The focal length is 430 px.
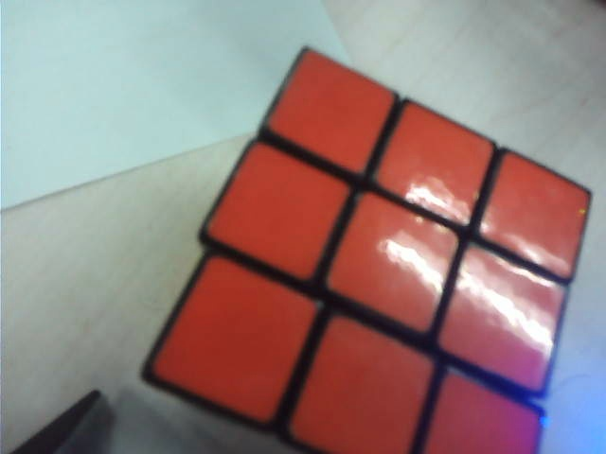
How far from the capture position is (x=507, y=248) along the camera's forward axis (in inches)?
2.99

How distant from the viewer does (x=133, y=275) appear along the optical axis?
11.1 cm

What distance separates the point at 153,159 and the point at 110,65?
0.030 m

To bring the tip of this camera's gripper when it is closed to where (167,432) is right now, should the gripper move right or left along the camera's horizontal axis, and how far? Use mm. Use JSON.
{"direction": "left", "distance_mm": 26}

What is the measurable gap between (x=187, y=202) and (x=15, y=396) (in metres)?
0.061

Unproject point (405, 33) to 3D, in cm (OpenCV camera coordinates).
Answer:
(3.2, -6.5, 14.5)

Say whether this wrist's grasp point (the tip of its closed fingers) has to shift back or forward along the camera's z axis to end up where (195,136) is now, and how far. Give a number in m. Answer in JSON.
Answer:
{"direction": "forward", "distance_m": 0.027}

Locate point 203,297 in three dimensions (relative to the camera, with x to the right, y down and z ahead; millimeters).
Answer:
(-17, 11, 66)

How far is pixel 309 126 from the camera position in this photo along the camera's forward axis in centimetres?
7.5

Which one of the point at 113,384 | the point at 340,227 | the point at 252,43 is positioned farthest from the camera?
the point at 252,43

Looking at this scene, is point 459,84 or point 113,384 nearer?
point 113,384

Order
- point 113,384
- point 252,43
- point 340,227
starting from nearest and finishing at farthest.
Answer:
point 340,227 < point 113,384 < point 252,43

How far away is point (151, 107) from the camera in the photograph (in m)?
0.121

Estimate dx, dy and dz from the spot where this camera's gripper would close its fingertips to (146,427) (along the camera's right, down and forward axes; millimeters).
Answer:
(-30, 10, 9)

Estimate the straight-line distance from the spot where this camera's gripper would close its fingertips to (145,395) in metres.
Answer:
0.033

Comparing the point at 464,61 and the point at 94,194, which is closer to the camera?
the point at 94,194

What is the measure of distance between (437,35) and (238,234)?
11.7cm

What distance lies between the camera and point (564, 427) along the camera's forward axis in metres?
0.126

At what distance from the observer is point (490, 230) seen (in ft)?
0.251

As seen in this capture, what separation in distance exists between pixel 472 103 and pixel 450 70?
14mm

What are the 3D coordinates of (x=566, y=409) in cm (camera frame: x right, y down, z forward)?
(7.5, 5.4, 12.7)

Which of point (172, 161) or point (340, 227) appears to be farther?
point (172, 161)

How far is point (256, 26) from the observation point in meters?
0.133

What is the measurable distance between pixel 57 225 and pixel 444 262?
0.310 ft

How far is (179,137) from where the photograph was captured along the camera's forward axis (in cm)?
12.1

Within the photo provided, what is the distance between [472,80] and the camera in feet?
0.479
